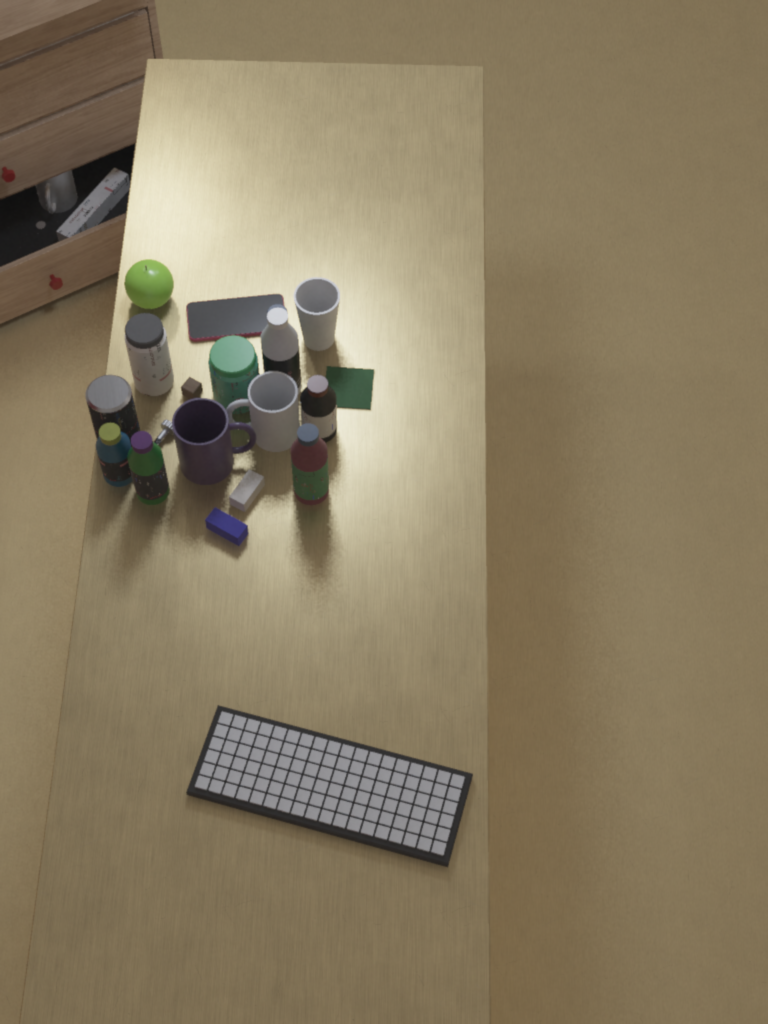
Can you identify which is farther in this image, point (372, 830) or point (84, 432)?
point (84, 432)

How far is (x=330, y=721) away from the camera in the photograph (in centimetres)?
224.7

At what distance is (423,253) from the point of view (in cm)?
265.3

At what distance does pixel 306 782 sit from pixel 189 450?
1.666 feet

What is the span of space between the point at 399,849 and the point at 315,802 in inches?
4.99

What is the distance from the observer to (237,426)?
2372 mm

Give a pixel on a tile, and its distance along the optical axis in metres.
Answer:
(351,386), 2.519 metres

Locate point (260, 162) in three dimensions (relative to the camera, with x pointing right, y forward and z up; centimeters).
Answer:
(-20.5, 274.7, 58.1)

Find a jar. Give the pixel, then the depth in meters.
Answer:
(149, 354), 2.412 meters

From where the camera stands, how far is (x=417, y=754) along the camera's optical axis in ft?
7.296

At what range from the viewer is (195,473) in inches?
94.80

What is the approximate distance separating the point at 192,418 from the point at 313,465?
21.3 cm

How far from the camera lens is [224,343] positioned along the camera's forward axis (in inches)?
95.58

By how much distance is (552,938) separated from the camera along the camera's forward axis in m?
2.742

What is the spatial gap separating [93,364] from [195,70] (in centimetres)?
70.7

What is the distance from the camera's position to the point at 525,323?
337.5cm

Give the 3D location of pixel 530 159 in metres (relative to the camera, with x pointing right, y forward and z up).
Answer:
(0.319, 3.596, 0.767)

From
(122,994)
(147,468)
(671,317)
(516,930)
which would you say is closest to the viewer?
(122,994)

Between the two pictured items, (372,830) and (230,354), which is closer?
(372,830)
